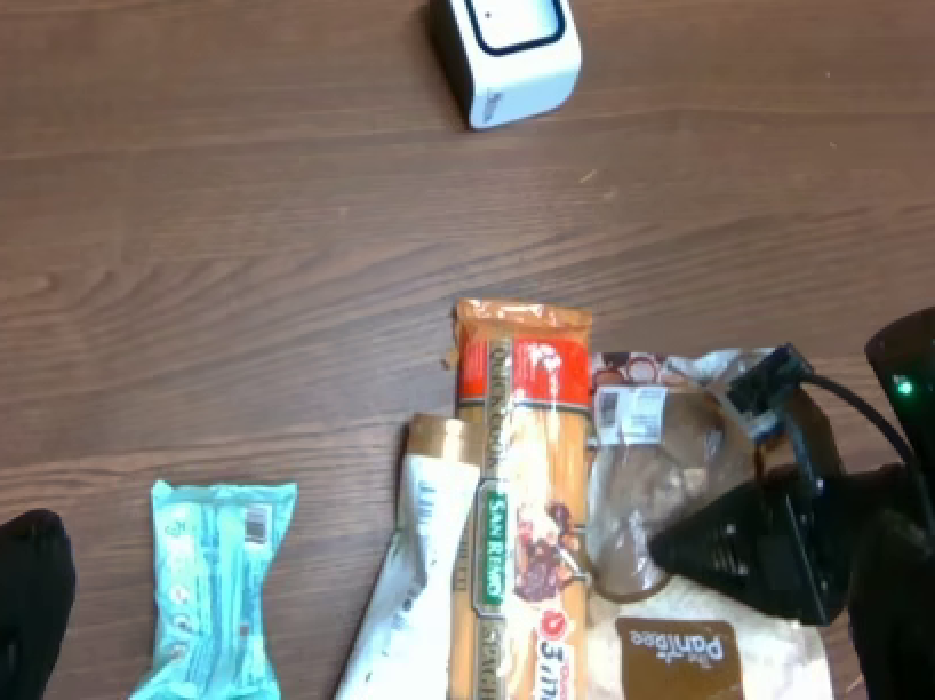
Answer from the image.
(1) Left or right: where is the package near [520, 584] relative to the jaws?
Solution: Right
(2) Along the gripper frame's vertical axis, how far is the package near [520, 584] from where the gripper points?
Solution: Down by 28.7 cm
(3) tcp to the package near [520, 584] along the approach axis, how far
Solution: 25.6 cm
